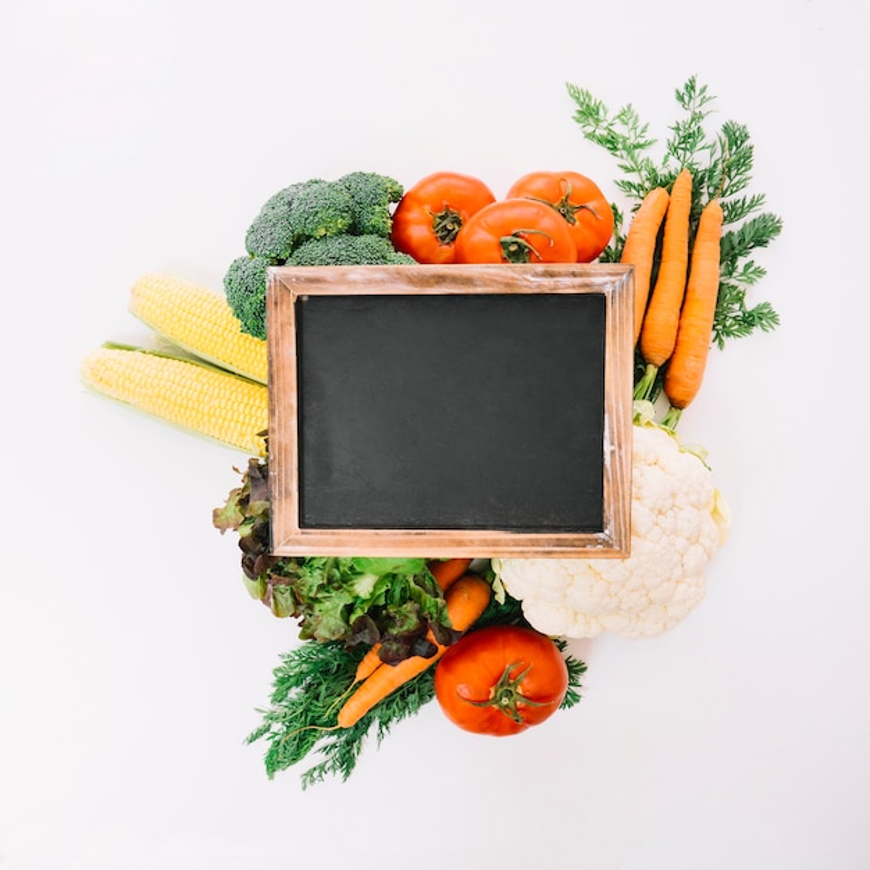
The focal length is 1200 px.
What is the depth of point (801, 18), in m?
0.824
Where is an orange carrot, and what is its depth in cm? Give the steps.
Position in the image: (695, 313)
Edge pixels: (676, 424), (715, 199)
Size in pixels = √((715 − 676)² + (424 − 199)²) = 228 px
True size ≈ 15.1 cm
Distance = focal length × true size / size in pixels = 1200 × 15.1 / 228 = 79.5 cm
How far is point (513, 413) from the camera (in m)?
0.667
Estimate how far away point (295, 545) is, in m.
0.670
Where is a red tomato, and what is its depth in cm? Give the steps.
Position in the image: (501, 680)
Edge pixels: (435, 691), (567, 669)
Size in pixels = √((567 − 435)² + (691 − 669)²) = 134 px
True size ≈ 8.6 cm
Distance = focal length × true size / size in pixels = 1200 × 8.6 / 134 = 77.0 cm
